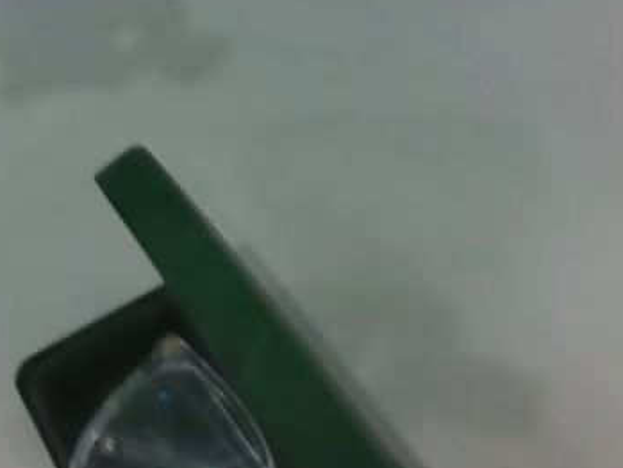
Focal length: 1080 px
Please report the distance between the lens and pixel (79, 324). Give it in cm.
roughly 32.3 centimetres
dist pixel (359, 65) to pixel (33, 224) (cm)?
roughly 12.7 centimetres
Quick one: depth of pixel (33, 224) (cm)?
roughly 34.9 centimetres
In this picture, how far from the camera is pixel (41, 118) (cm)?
roughly 38.0 centimetres
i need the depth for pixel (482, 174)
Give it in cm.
roughly 34.8 centimetres
